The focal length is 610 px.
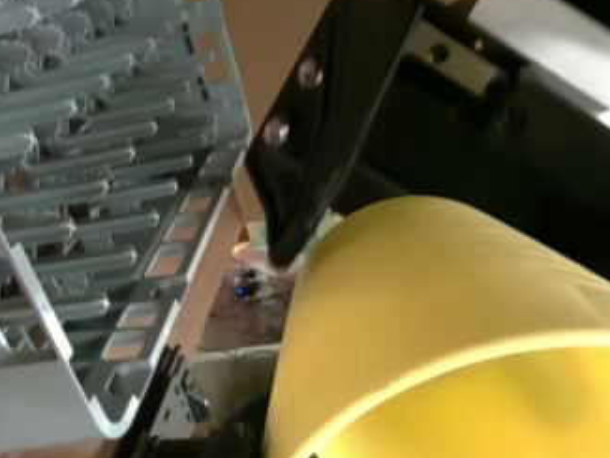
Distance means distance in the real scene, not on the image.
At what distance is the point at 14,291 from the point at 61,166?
14.3 centimetres

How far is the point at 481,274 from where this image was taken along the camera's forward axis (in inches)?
3.28

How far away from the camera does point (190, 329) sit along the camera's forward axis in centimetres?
71.9

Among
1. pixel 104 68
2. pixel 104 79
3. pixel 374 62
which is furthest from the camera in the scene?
pixel 104 68

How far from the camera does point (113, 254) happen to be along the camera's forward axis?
397mm

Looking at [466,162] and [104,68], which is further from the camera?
[104,68]

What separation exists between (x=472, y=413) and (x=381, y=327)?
5.9 centimetres

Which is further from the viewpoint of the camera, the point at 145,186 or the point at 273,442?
the point at 145,186

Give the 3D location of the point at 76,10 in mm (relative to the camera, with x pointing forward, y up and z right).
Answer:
(497, 182, -191)

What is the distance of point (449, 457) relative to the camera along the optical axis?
0.13 metres

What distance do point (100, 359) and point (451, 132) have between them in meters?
0.28

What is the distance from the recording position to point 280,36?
83.4 cm

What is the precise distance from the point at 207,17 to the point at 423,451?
0.62 m

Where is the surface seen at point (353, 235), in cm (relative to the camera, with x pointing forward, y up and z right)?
(12.8, -0.1, 1.0)

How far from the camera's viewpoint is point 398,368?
0.07 metres

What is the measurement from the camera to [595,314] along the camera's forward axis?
0.07m

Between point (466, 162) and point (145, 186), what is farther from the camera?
point (145, 186)

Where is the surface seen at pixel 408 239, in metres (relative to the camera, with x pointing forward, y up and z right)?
(0.110, -0.002, 0.018)

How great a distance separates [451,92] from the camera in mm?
169

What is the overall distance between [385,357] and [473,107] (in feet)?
0.36

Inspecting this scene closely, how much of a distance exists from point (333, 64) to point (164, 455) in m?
0.45

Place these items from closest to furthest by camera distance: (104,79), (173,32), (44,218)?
(44,218)
(104,79)
(173,32)

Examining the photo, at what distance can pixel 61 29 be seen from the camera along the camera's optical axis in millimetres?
472
